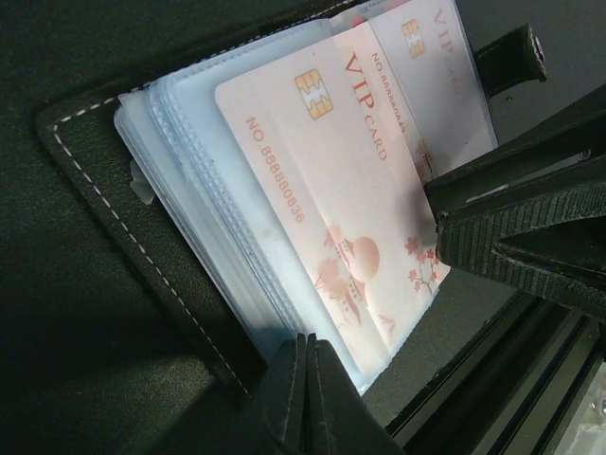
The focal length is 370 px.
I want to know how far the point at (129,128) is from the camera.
~7 cm
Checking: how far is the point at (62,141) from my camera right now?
~7 cm
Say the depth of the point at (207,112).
~8 cm
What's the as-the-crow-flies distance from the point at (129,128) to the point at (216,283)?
~4 cm
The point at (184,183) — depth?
~8 cm
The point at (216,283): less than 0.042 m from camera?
no
